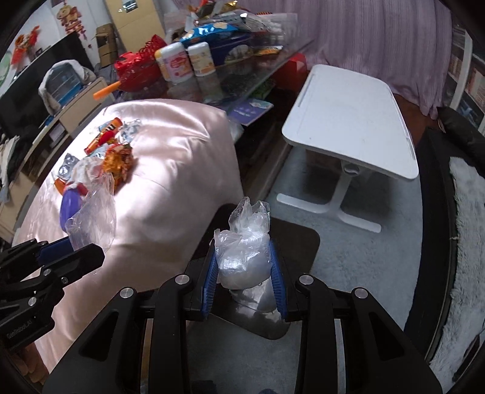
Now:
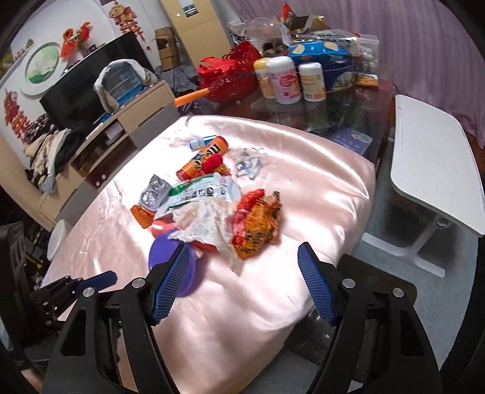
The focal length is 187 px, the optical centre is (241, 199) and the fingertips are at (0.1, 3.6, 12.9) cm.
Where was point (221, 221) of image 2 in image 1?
[89, 168]
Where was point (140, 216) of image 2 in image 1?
[59, 186]
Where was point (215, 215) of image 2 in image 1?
[86, 164]
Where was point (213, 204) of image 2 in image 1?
[88, 159]
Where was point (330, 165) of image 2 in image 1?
[181, 119]
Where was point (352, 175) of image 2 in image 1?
[195, 122]
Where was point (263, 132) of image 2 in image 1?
[144, 107]
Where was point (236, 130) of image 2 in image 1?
[130, 111]
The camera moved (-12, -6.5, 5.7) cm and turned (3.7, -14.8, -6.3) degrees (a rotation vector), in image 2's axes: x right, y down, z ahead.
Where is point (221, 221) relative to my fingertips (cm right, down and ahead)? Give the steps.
Same point in image 1: (89, 168)
Lens distortion: too large to triangulate
Depth: about 16.8 cm
Right of the camera = (x - centre x) * depth / focal length = (221 - 241) * 16.8 / 187 = -1.8 cm
Down from the camera = (y - centre y) * depth / focal length = (221 - 199) * 16.8 / 187 = 2.0 cm
Offset = (right, down, depth) - fingertips = (-1.8, 2.0, 16.8) - (0.1, 3.6, 12.9) = (-1.9, -1.6, 3.9) cm
Between the fingers? no
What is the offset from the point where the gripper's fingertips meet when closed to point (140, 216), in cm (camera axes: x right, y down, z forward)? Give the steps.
Same point in image 1: (59, 186)
Lens distortion: too large to triangulate
Depth: about 24.7 cm
Right of the camera: about -15.0 cm
Down from the camera: about 2.5 cm
Offset = (right, down, depth) - fingertips = (-15.0, 2.5, 24.7) - (0.1, 3.6, 12.9) = (-15.1, -1.1, 11.8) cm
Between the fingers? no
